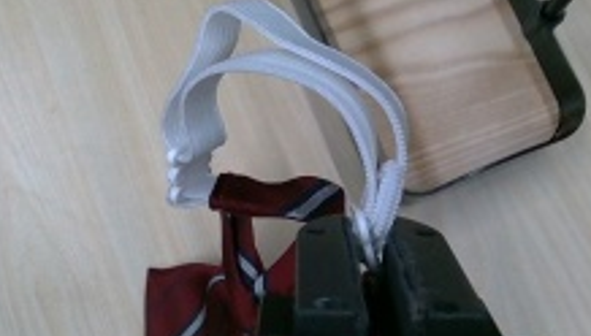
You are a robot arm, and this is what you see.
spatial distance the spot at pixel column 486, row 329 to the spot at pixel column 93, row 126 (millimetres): 247
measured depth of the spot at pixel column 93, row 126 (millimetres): 284
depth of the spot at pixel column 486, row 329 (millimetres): 71
